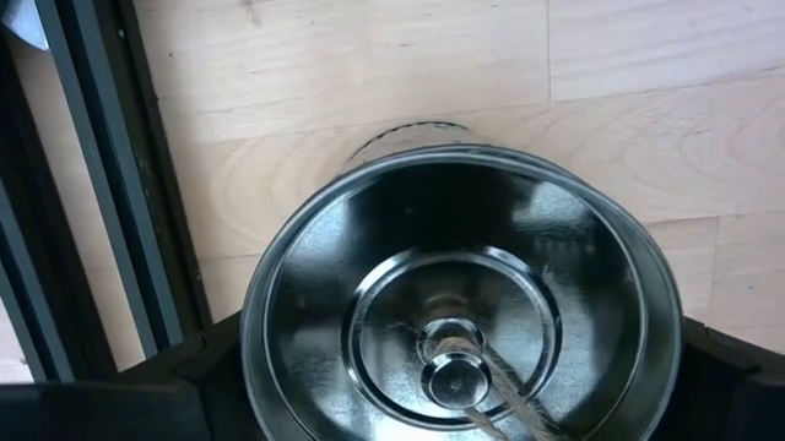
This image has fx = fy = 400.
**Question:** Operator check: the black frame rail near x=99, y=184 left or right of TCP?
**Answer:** Left

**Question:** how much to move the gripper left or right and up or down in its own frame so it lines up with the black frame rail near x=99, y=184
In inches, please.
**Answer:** Left: 4.5 inches, then up: 0.8 inches

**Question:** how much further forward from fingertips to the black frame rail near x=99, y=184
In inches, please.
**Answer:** Approximately 1.5 inches

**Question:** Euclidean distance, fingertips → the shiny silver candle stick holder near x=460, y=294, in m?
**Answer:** Approximately 0.041 metres

